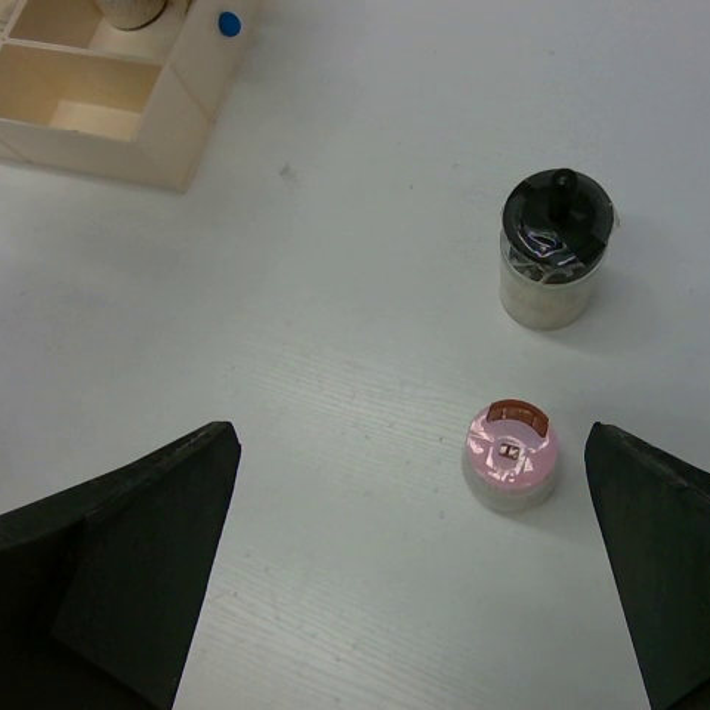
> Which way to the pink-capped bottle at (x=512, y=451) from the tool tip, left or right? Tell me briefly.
Right for the pink-capped bottle at (x=512, y=451).
